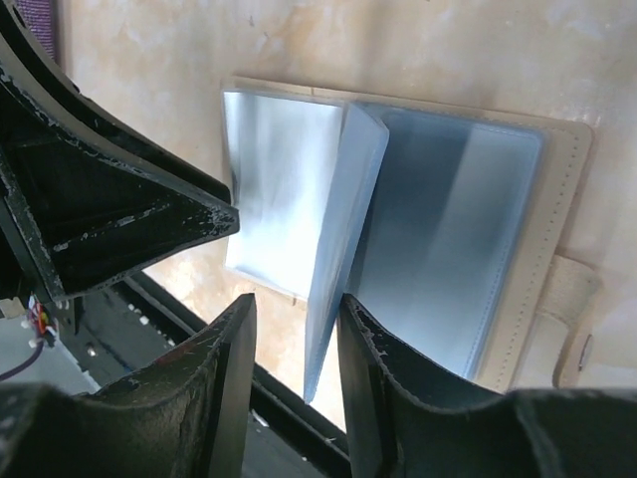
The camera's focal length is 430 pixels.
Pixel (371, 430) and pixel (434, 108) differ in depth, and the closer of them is pixel (371, 430).
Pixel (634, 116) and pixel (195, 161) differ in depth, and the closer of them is pixel (634, 116).
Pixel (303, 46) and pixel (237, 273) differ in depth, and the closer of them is pixel (303, 46).
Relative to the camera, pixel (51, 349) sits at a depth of 18.1 in.
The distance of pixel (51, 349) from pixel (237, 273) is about 13.5 in.
